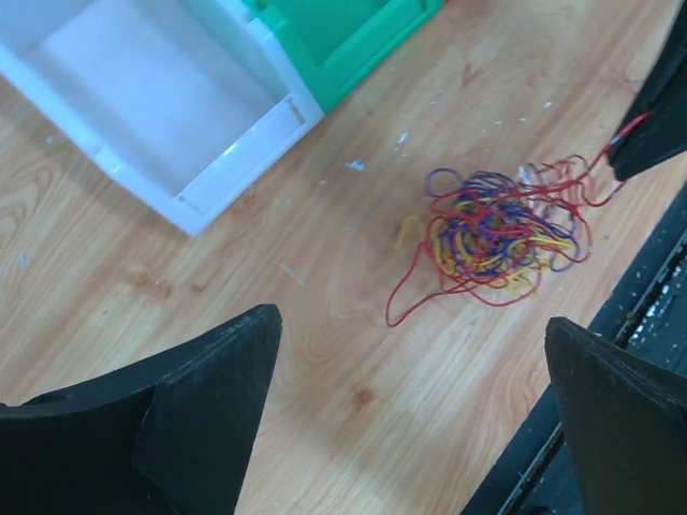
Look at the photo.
How far should you strafe to line up with the white plastic bin at (162, 81)? Measure in metres. left 0.180 metres
Approach-axis distance from fingertips to the white plastic bin at (162, 81), please. Measure in metres. about 0.221 metres
How far is the fingertip position from the green plastic bin at (339, 34)? Measure in metres. about 0.253 metres
